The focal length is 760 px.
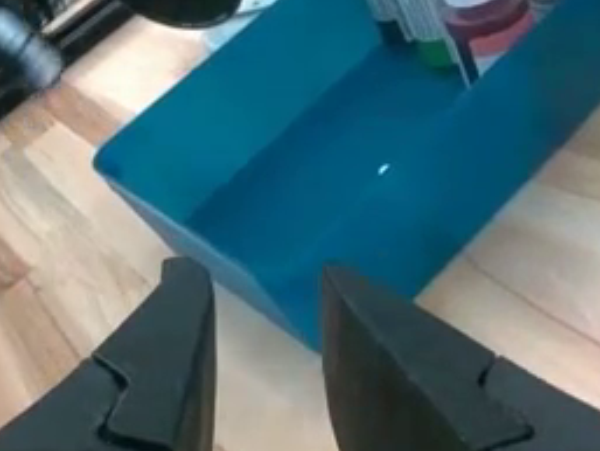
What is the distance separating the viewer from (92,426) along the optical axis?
0.062 m

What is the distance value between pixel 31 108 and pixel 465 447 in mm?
709

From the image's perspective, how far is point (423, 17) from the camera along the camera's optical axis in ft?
1.404

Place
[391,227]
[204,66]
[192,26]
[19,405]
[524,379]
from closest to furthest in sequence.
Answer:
[524,379]
[391,227]
[19,405]
[204,66]
[192,26]

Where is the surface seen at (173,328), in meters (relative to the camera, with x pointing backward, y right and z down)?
(-0.082, -0.014, 0.011)

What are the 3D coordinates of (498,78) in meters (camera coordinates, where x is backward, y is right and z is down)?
(-0.317, 0.079, -0.060)

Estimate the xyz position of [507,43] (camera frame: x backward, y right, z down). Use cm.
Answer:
(-32.6, 8.6, -7.7)

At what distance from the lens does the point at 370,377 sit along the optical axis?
8.6 centimetres

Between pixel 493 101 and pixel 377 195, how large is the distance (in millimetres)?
66

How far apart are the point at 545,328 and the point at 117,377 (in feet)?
0.834

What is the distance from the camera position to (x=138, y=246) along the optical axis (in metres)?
0.454

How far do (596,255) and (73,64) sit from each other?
0.572 metres

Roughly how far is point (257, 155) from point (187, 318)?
385mm

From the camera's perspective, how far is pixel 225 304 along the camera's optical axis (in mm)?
383

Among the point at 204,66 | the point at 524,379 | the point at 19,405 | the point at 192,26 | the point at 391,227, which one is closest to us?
the point at 524,379

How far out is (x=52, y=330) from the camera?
0.428m

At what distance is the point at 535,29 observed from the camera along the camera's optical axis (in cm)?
32.0

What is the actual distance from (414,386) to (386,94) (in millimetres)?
394

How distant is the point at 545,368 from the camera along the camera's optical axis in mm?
288

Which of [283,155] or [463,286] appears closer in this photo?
[463,286]

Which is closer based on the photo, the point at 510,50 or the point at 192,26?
the point at 510,50

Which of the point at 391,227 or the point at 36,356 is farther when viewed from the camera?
the point at 36,356

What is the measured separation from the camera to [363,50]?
1.623ft
